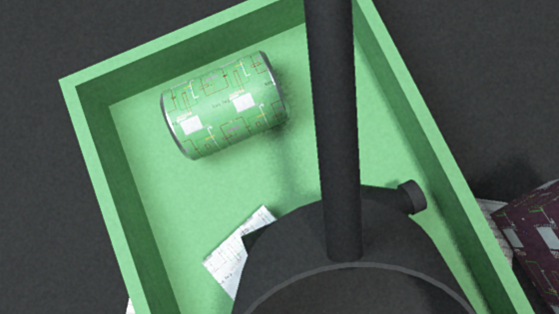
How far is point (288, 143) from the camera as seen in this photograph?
0.505 meters

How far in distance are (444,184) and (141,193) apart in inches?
11.87

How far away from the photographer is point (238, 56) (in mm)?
526

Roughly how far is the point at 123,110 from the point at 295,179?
20.1cm

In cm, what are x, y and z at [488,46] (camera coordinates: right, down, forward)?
(22.5, -11.9, 50.3)

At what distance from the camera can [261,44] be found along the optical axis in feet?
1.724

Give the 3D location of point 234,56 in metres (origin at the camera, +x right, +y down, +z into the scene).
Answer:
(-0.049, -0.111, 0.526)

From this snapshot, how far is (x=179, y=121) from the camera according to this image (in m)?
0.443

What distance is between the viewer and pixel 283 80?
0.516 m

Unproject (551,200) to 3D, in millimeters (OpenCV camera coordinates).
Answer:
(205, 33, 358)

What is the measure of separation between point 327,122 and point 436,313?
9.24 inches

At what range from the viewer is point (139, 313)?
421 mm

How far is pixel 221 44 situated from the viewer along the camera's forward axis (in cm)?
49.6

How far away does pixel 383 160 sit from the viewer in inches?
19.38

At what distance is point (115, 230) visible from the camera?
0.434m

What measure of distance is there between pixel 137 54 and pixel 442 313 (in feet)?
1.152
